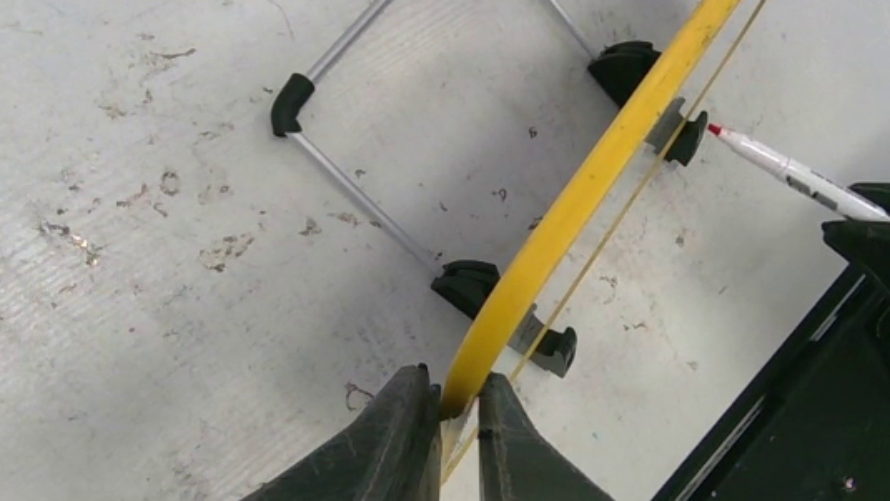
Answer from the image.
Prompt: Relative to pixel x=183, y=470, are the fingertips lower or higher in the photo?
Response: higher

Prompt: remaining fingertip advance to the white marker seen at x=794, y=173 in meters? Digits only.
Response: 0.140

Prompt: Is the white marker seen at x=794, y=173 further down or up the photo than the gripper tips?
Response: up

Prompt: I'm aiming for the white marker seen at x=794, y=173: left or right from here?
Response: right

